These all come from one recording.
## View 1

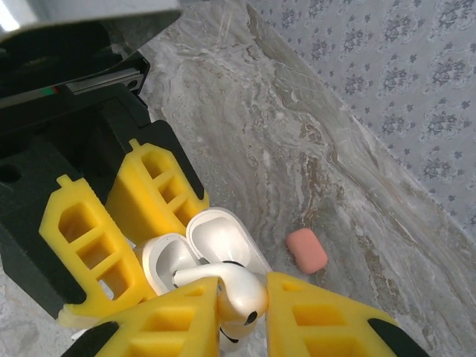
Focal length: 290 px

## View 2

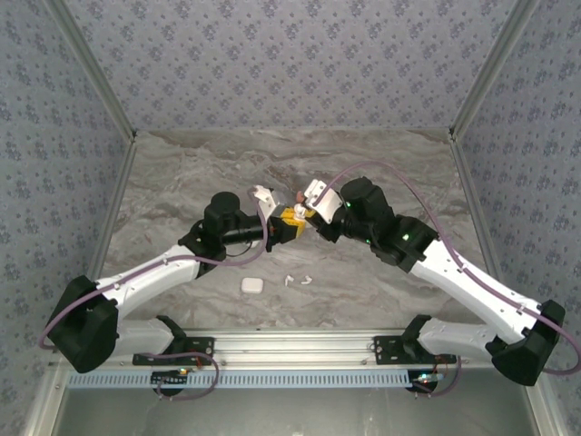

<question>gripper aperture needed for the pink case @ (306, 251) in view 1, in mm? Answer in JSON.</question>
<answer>{"estimate_mm": 42}</answer>
